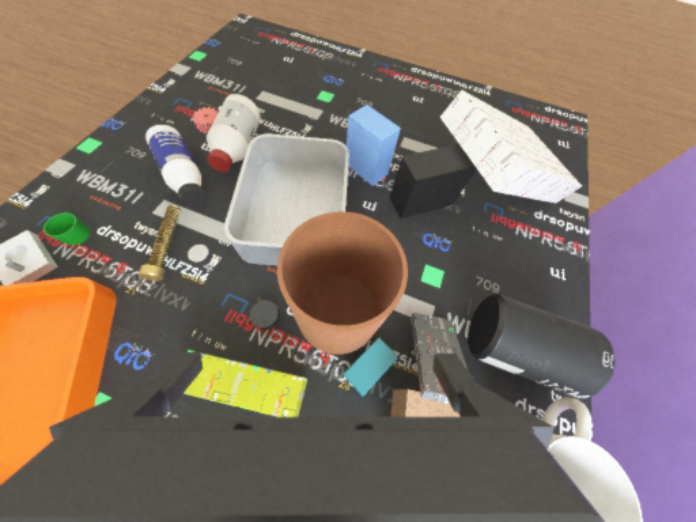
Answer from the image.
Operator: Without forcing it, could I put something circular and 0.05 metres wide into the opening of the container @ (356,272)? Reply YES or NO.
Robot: YES.
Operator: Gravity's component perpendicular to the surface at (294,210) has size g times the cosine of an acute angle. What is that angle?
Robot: Approximately 0 degrees.
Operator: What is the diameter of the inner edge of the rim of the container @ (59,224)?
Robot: Approximately 0.03 metres.
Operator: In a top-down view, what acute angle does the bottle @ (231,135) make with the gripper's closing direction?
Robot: Approximately 83 degrees.
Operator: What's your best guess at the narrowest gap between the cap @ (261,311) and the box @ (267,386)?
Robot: Approximately 0.04 metres.
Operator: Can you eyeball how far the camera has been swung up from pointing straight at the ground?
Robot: Approximately 26 degrees.
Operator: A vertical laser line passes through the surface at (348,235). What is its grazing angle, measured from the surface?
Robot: Approximately 0 degrees.
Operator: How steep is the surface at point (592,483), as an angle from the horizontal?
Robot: Approximately 86 degrees.
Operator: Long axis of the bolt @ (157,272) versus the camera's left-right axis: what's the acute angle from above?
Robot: Approximately 90 degrees.
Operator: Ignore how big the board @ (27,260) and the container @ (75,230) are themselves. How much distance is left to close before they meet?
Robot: Approximately 0.02 metres.
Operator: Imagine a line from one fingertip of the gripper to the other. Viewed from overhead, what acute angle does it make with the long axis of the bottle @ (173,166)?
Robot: Approximately 57 degrees.
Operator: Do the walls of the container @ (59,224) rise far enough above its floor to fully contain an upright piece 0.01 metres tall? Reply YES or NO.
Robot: YES.
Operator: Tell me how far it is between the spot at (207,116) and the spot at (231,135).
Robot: Approximately 0.11 metres.
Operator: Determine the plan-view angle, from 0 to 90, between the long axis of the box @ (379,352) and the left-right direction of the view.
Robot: Approximately 43 degrees.
